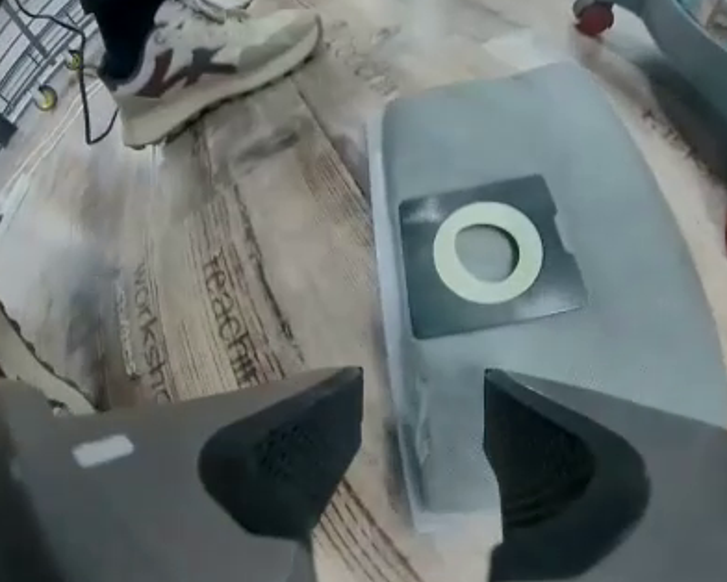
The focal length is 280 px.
floor (x, y):
column 260, row 236
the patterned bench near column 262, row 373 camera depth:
Not in this picture
